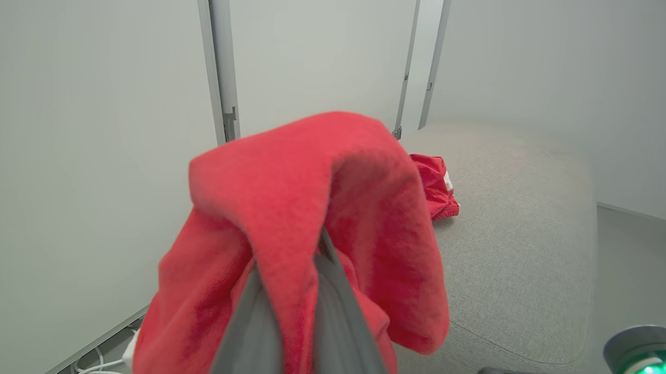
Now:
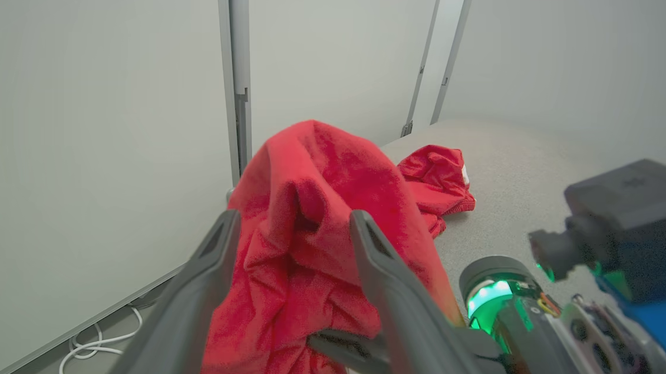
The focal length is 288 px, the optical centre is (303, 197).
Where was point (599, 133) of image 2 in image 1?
[582, 129]
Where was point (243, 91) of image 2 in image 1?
[230, 110]
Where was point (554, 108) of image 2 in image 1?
[537, 106]
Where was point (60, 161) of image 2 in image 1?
[54, 190]
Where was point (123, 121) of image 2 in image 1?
[114, 147]
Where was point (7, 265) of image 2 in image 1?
[7, 296]
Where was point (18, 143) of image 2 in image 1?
[13, 176]
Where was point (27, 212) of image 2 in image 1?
[24, 242]
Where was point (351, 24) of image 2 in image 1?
[333, 38]
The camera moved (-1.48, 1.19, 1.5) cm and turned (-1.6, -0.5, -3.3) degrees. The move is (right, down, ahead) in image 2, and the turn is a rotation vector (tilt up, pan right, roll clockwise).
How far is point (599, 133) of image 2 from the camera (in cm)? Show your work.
Match in image 1: (582, 129)
Lens distortion: too large to triangulate
Depth by eye ≈ 105.6 cm
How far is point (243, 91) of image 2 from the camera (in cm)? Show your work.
Match in image 1: (230, 110)
Lens distortion: small
Without the rotation = (230, 110) rotated by (1.6, 0.5, 3.3) degrees = (237, 97)
Shift in x = 237 − 243 = -6 px, too small to triangulate
Depth by eye ≈ 70.4 cm
